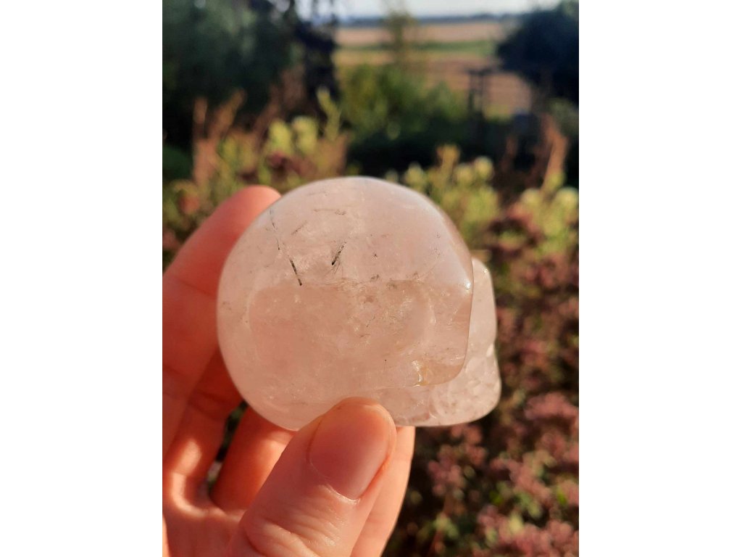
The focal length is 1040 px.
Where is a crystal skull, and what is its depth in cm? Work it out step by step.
Pixel: (358, 307)
Edges: (222, 280), (493, 336)
Apparent span = √((493 - 222)² + (336 - 280)²) = 277 px
True span ≈ 4.8 cm
Distance from the camera = focal length × true span / apparent span = 1040 × 4.8 / 277 = 18.0 cm
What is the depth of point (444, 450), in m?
0.242
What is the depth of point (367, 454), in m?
0.171
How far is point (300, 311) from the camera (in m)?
0.177
